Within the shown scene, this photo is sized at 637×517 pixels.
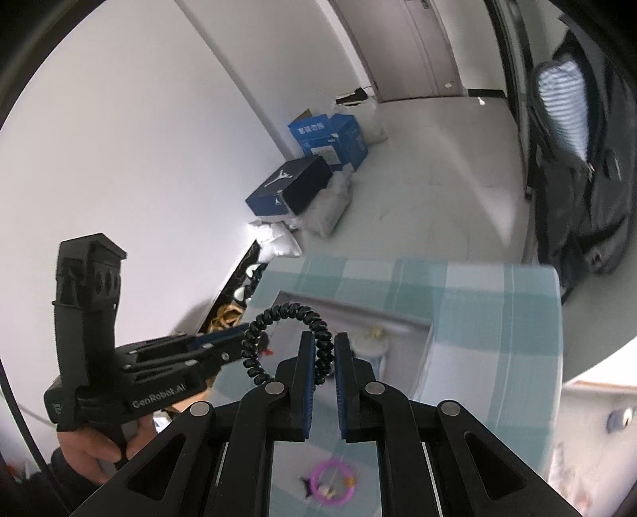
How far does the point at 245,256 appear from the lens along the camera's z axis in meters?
1.124

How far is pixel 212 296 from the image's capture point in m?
1.020

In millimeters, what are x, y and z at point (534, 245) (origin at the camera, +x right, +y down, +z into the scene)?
(652, -93, 551)

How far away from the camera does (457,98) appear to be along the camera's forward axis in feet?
4.726

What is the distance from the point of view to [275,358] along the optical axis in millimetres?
309

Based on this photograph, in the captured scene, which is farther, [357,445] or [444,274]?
[444,274]

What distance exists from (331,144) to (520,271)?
1192 mm

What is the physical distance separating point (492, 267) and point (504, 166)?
1.030m

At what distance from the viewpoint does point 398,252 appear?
2.831ft

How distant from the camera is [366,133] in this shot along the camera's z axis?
51.37 inches

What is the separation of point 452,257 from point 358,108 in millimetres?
1009

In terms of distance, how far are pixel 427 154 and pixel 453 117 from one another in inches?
23.24

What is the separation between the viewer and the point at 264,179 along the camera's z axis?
114.5 cm

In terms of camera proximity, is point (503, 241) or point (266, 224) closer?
point (503, 241)

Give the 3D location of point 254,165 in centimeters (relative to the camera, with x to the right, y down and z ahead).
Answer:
(-34.4, -53.9, 108.2)

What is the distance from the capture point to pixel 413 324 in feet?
0.691

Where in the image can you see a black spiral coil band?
[287,338]

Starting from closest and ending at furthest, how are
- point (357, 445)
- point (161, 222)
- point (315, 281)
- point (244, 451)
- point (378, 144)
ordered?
1. point (244, 451)
2. point (357, 445)
3. point (315, 281)
4. point (161, 222)
5. point (378, 144)
